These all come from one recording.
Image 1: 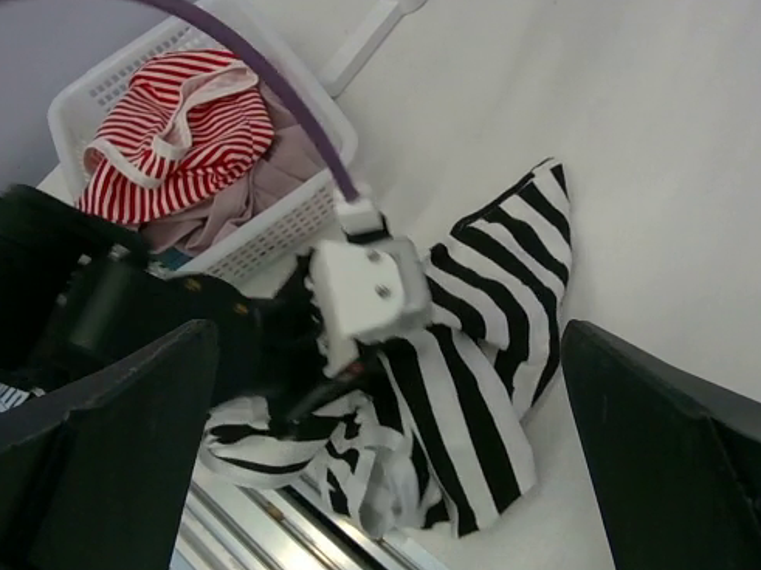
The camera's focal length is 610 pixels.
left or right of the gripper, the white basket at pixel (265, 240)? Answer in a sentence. Relative to my fingers, the white basket at pixel (265, 240) is on my left.
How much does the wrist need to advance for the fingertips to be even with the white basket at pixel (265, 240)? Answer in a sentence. The remaining forward travel before the fingers are even with the white basket at pixel (265, 240) is 288 mm.
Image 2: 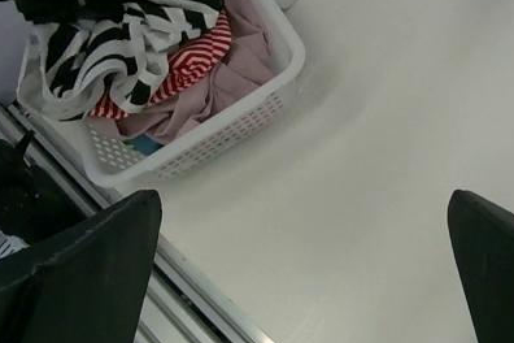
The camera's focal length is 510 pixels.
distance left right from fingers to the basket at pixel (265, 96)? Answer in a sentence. For the fingers to line up with the basket at pixel (265, 96), the hand should shift 41 mm left.
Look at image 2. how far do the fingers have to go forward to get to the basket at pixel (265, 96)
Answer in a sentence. In the gripper's forward direction, the gap from the tips to the basket at pixel (265, 96) measures 281 mm.
